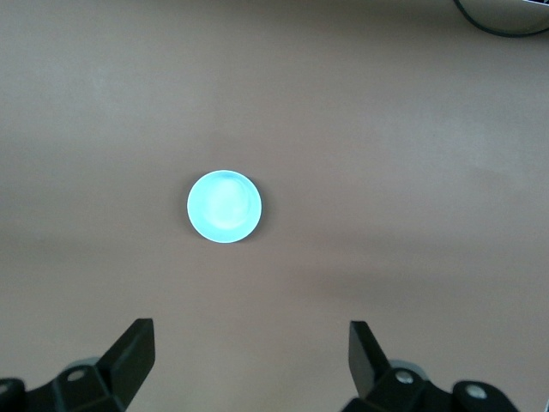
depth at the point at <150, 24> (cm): 52.3
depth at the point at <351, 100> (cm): 56.2
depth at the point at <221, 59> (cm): 53.9
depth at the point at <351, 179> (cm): 58.5
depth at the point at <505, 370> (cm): 66.5
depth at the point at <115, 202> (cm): 56.8
